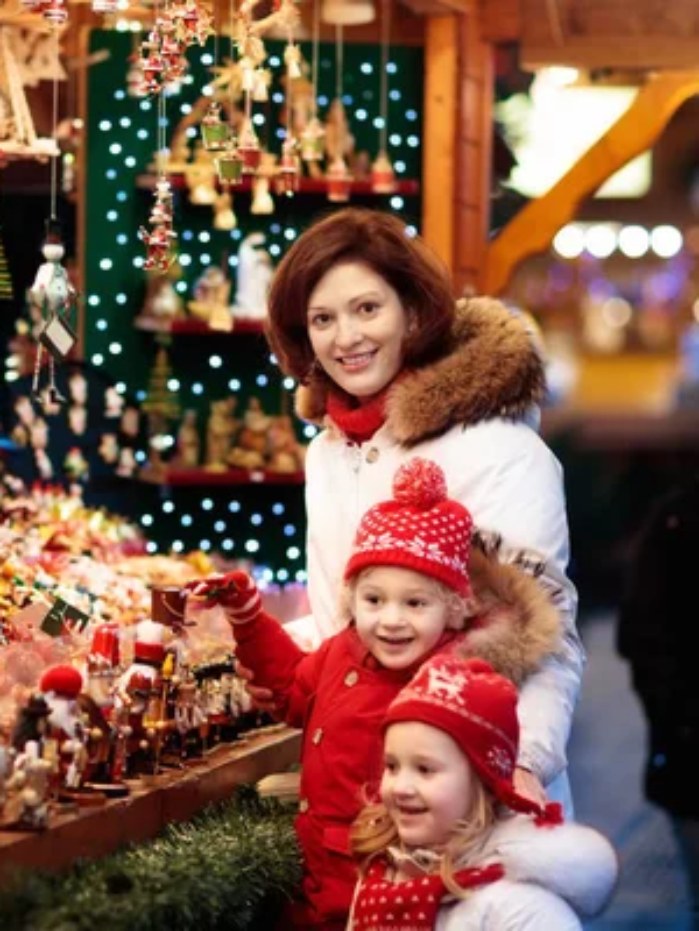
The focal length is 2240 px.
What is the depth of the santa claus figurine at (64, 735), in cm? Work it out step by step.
Opposite edges: (61, 663), (63, 791)
True size ≈ 21.9 cm
Size in the image = sqrt((63 - 61)^2 + (791 - 663)^2) = 128 px
Distance from the camera = focal length * true size / size in the image = 2240 * 21.9 / 128 = 383.2 cm
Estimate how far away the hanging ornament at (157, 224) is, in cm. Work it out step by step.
Opposite edges: (157, 177), (164, 272)
True size ≈ 21.5 cm
Size in the image = sqrt((164 - 157)^2 + (272 - 177)^2) = 95 px
Distance from the camera = focal length * true size / size in the image = 2240 * 21.5 / 95 = 506.9 cm
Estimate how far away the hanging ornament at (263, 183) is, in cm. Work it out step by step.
Opposite edges: (263, 151), (261, 215)
True size ≈ 22.7 cm
Size in the image = sqrt((263 - 261)^2 + (215 - 151)^2) = 64 px
Distance from the camera = focal length * true size / size in the image = 2240 * 22.7 / 64 = 794.5 cm
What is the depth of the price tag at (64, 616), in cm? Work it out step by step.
Opposite edges: (48, 608), (85, 627)
True size ≈ 8.7 cm
Size in the image = sqrt((85 - 48)^2 + (627 - 608)^2) = 42 px
Distance from the camera = focal length * true size / size in the image = 2240 * 8.7 / 42 = 464.0 cm
